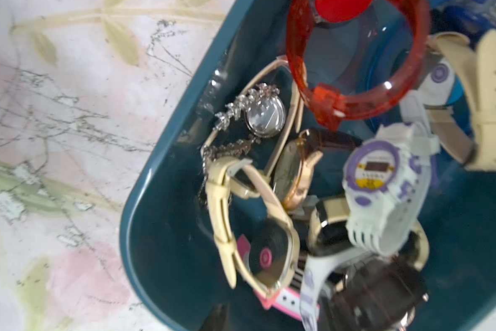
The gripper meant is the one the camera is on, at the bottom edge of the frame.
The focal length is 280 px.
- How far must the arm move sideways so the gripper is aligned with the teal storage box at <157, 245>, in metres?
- 0.062 m left.
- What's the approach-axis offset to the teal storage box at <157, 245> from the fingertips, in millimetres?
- Roughly 53 mm.
